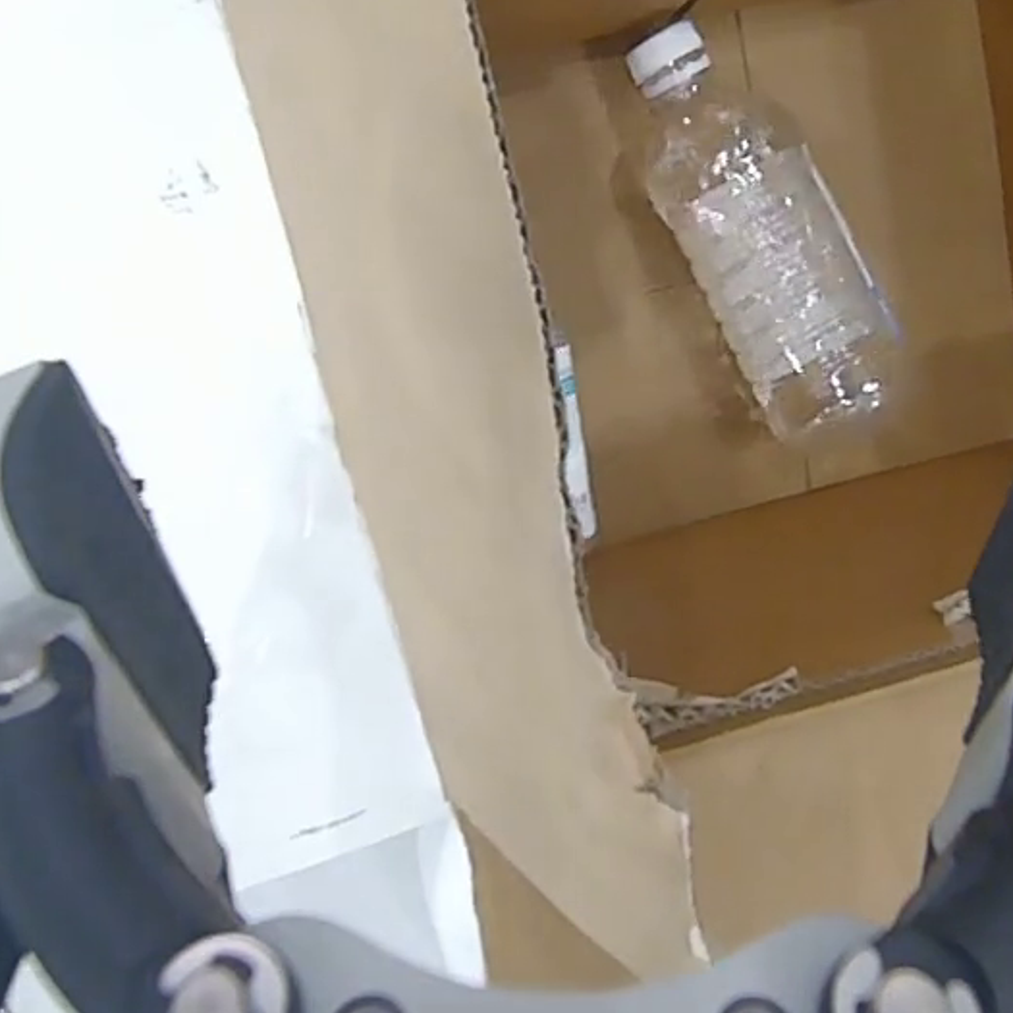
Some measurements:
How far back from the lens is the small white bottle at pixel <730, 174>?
around 36.2 centimeters
